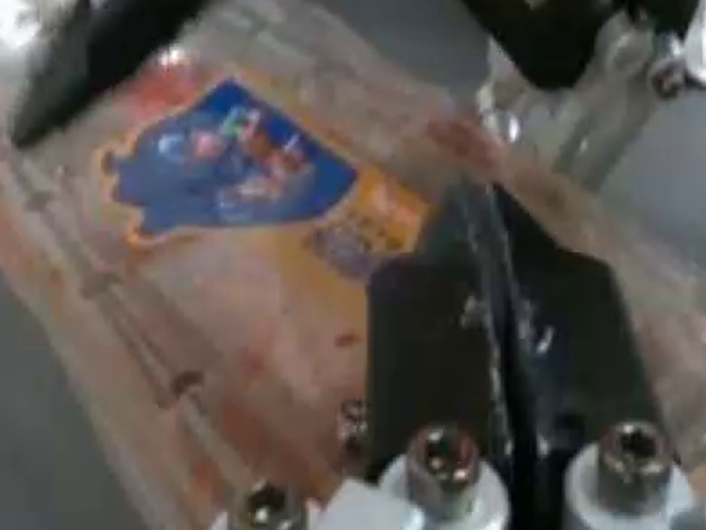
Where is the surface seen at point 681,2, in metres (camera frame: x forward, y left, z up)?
(0.177, -0.068, 0.041)

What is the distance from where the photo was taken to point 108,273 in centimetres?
19.9

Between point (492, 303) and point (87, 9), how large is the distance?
0.280 ft

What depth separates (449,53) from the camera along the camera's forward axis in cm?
34.3

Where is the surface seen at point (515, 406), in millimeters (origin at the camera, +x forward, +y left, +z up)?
(106, -20, -13)

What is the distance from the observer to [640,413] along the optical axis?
0.323 feet

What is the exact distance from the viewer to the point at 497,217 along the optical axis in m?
0.135

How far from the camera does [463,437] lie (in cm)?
9.2

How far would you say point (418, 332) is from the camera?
11.0 centimetres

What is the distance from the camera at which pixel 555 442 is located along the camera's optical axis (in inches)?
3.75

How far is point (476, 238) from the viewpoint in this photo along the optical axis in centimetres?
13.1

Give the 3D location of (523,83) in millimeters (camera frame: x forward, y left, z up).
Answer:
(191, -38, 30)

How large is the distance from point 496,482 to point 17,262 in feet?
0.482

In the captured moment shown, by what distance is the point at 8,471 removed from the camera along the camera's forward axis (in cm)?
20.3
